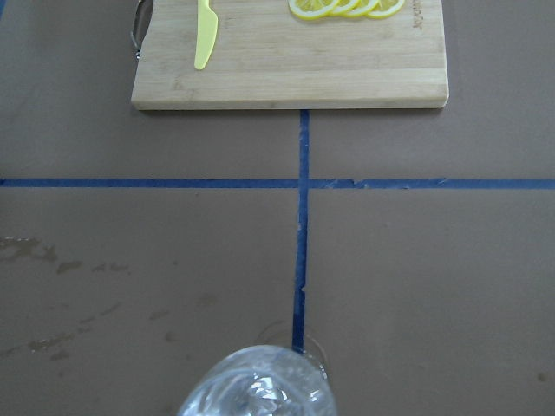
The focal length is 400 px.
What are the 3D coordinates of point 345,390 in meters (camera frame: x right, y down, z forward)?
(0.057, 0.157, 0.342)

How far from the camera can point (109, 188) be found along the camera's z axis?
0.424 metres

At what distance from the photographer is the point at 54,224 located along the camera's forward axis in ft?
1.371

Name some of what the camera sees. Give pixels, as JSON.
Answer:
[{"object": "glass", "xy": [257, 392]}]

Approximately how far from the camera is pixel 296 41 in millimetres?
433

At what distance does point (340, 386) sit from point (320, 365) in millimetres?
23

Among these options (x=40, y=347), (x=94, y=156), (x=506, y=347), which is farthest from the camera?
(x=94, y=156)

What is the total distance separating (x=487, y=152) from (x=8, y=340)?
1.642 feet

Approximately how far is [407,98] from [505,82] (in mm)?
107

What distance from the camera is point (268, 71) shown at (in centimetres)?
42.5

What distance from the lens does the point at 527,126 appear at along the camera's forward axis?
39.5cm

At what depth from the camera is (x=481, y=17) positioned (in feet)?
1.438

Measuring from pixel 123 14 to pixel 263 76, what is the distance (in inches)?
8.38

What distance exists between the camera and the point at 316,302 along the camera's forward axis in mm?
366

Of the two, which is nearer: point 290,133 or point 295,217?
point 295,217

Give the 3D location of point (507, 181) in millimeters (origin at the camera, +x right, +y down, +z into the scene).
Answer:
(218, -24, 381)

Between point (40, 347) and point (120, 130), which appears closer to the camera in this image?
point (40, 347)

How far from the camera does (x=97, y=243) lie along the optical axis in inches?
15.99
